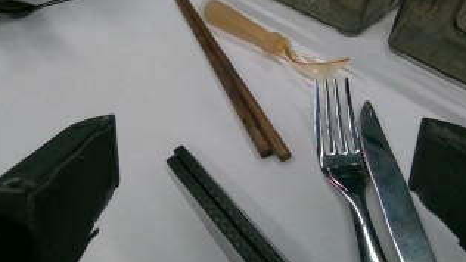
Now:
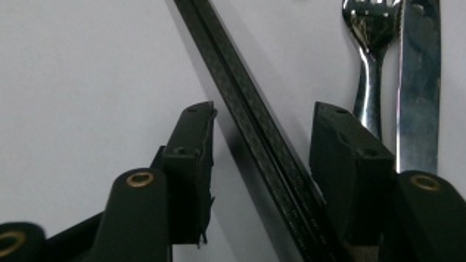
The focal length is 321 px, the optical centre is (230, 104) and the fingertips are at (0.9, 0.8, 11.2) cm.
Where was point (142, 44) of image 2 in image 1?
[169, 233]
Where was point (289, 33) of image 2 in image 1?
[286, 194]
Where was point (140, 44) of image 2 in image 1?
[168, 234]
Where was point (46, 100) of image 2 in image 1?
out of view
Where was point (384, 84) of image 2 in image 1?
[374, 220]
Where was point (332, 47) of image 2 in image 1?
[323, 198]
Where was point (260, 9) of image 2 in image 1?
[257, 180]
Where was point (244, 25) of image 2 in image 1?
[248, 196]
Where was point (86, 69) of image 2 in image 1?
out of view
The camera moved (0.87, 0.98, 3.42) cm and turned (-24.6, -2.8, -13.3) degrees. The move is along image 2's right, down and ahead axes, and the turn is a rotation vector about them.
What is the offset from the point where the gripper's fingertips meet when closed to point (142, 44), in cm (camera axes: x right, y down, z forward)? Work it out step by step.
Match in image 1: (169, 233)
Lens distortion: small
Without the rotation = (169, 233) rotated by (24.6, 2.8, 13.3) degrees = (178, 75)
Shift in x = 178 - 142 = 36 px
Pixels from centre = 178 - 230 = -52 px
Depth = (focal length * move right - pixels from centre * move ahead) / shift = (321 * 0.87 - (-52) * 3.42) / 36 = (279.27 - (-177.84)) / 36 = 457.11 / 36 = 12.7 cm
Right of the camera = (x - centre x) * depth / focal length = (142 - 230) * 12.7 / 321 = -3.5 cm
Down from the camera = (y - centre y) * depth / focal length = (44 - 104) * 12.7 / 321 = -2.4 cm
Offset = (right, down, depth) - fingertips = (-3.5, -2.4, 12.7) - (0.9, 0.8, 11.2) = (-4.4, -3.2, 1.5) cm
Between the fingers? no
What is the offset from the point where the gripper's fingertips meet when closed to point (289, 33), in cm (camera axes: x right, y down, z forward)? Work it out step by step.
Match in image 1: (286, 194)
Lens distortion: small
Without the rotation = (286, 194) rotated by (24.6, 2.8, 13.3) degrees = (294, 67)
Shift in y = 67 - 33 = 34 px
Pixels from centre = 67 - 104 = -37 px
Depth = (focal length * move down - pixels from centre * move ahead) / shift = (321 * 0.98 - (-37) * 3.42) / 34 = (314.58 - (-126.54)) / 34 = 441.12 / 34 = 13.0 cm
Right of the camera = (x - centre x) * depth / focal length = (289 - 230) * 13.0 / 321 = 2.4 cm
Down from the camera = (y - centre y) * depth / focal length = (33 - 104) * 13.0 / 321 = -2.9 cm
Offset = (right, down, depth) - fingertips = (2.4, -2.9, 13.0) - (0.9, 0.8, 11.2) = (1.5, -3.7, 1.8) cm
Between the fingers? no
